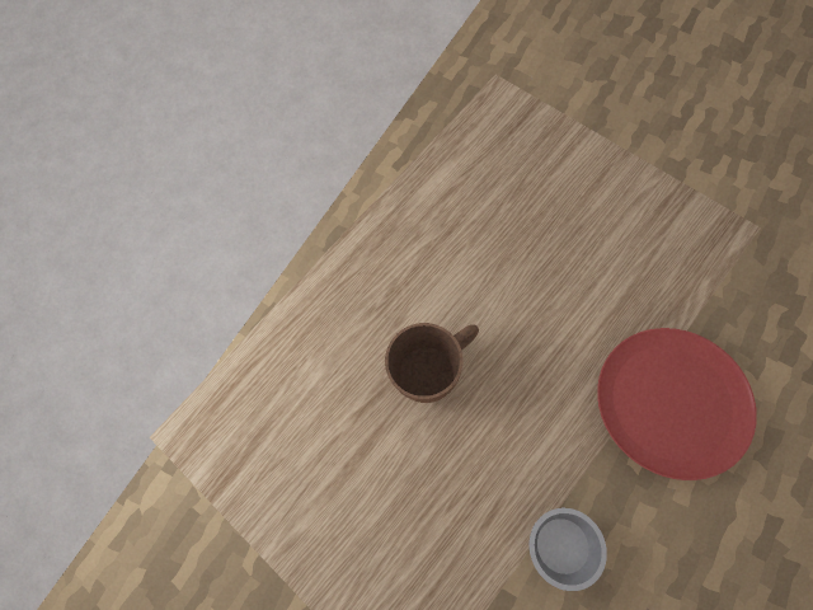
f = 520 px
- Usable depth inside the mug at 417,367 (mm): 62
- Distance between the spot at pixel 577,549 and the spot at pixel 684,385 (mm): 202
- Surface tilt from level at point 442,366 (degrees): 1
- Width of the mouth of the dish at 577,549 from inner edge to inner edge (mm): 61
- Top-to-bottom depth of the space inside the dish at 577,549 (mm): 22
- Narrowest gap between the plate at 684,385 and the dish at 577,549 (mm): 75
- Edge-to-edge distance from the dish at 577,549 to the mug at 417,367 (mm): 144
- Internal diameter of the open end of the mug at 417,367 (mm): 71
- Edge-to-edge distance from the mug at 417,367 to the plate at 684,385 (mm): 134
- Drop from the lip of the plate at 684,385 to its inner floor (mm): 9
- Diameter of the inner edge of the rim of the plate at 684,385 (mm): 152
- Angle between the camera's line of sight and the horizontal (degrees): 70
